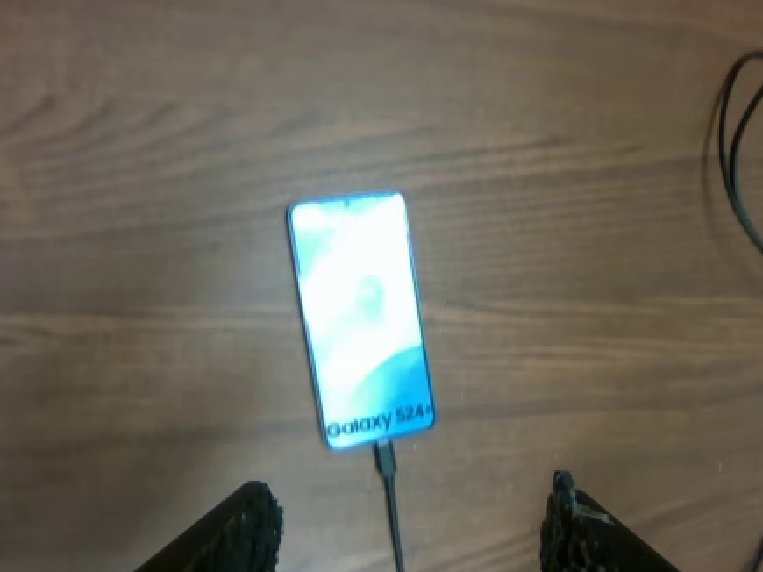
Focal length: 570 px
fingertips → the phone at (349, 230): 28 cm
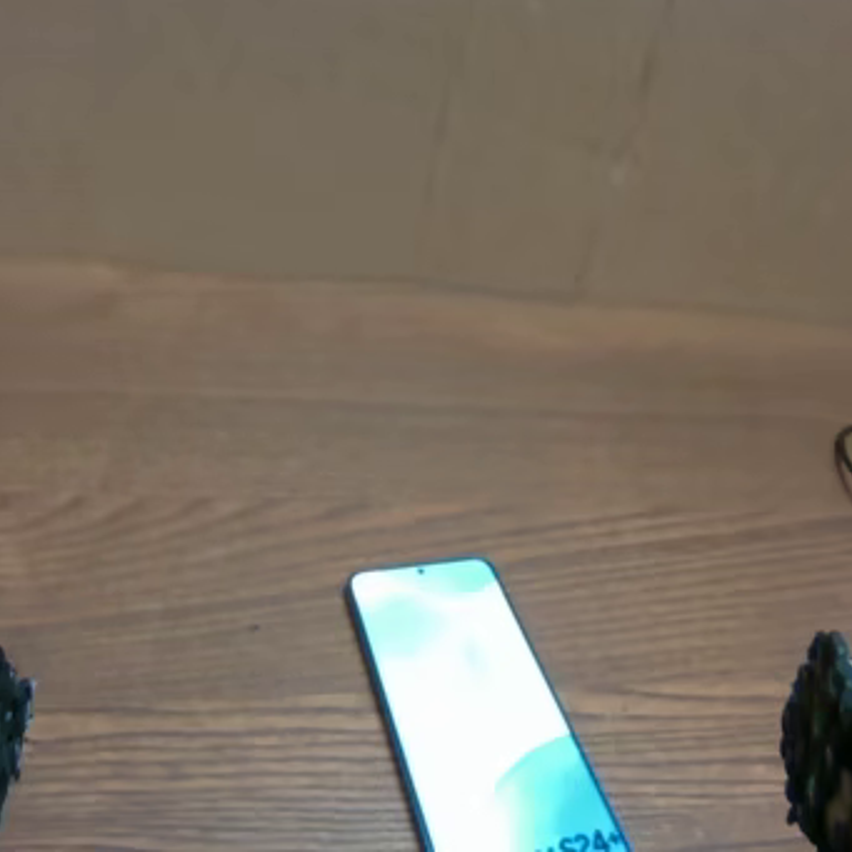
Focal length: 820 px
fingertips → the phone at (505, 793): 25 cm
